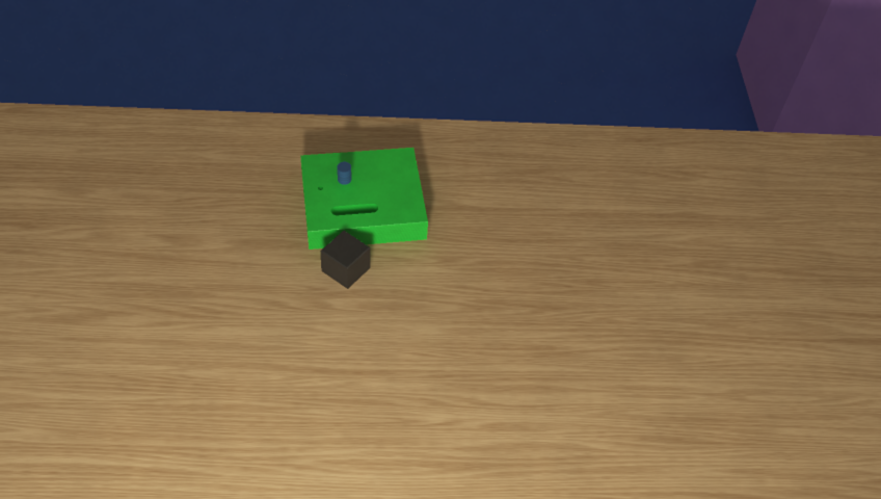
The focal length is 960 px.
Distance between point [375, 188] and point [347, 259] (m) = 0.11
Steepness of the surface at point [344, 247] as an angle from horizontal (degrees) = 0
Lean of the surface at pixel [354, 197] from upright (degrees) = 90
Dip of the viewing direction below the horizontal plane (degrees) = 51
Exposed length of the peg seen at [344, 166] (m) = 0.02
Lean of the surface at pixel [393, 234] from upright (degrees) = 0
